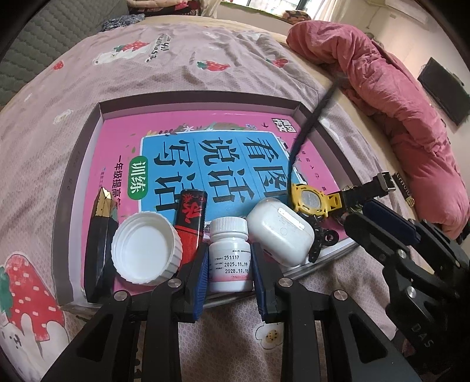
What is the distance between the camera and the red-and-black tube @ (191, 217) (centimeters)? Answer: I'd estimate 13.4cm.
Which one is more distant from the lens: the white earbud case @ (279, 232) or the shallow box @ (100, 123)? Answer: the shallow box
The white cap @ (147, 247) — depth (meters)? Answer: Maybe 0.107m.
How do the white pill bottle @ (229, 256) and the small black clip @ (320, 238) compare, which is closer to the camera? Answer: The white pill bottle is the nearer one.
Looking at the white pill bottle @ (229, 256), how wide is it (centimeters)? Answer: Around 2.6cm across.
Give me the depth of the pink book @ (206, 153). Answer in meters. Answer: Its depth is about 0.184m.
